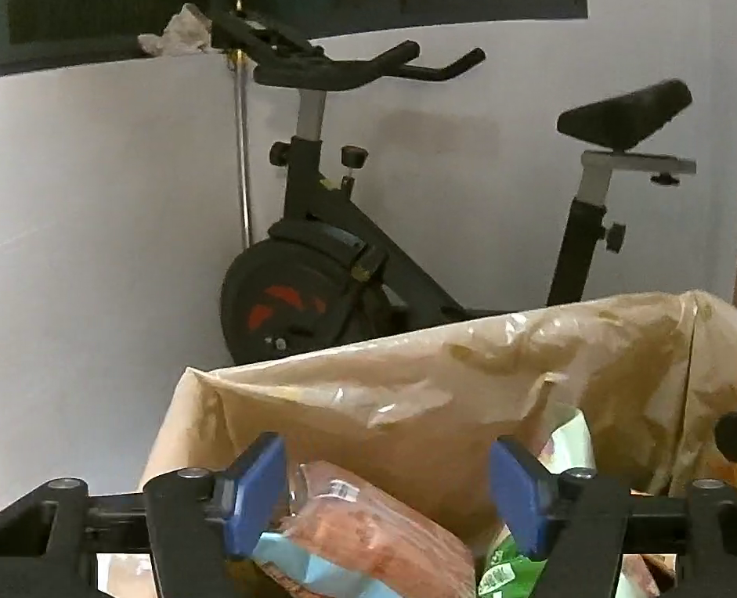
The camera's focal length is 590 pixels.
> In terms of distance from the camera, does the crinkled tan plastic bag seen at (437,381) exceed the green packet seen at (503,577)?
yes
> In terms of distance from the camera, does the reddish-brown packet seen at (390,542) exceed point (677,103)?
no
> In terms of distance from the camera, does point (702,410) exceed point (386,210)?
no
> In terms of distance from the camera, does point (283,136) exceed point (627,258)?
yes
> Estimate depth: point (233,303). Use a full sentence.
The z-distance from the camera to point (233,303) is 141.3cm.
> For this image, determine the depth of point (182,121). Use a full sentence.
The camera sees point (182,121) at a depth of 136.3cm.
